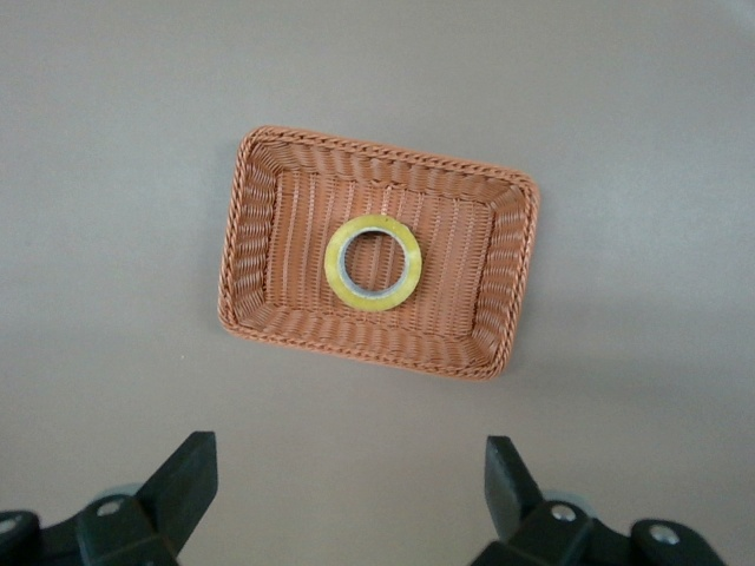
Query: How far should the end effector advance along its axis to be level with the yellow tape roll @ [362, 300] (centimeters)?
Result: The yellow tape roll @ [362, 300] is 38 cm ahead.
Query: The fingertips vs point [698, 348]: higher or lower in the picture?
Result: In the picture, the fingertips appear lower than point [698, 348].
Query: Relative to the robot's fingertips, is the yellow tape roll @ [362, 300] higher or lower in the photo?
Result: The yellow tape roll @ [362, 300] is higher in the photo.
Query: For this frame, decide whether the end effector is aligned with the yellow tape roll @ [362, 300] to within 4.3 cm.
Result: Yes.
